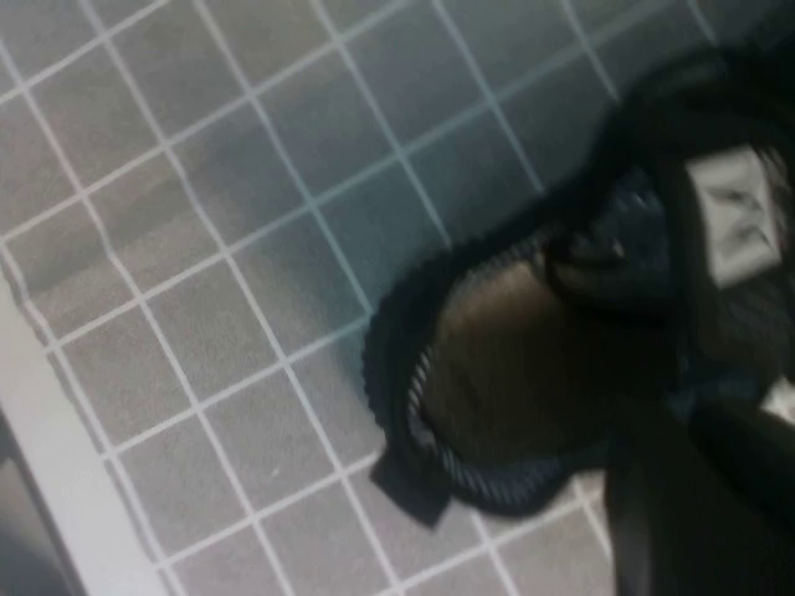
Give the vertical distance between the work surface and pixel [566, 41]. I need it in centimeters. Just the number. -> 0.0
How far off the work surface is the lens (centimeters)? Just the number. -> 28.2
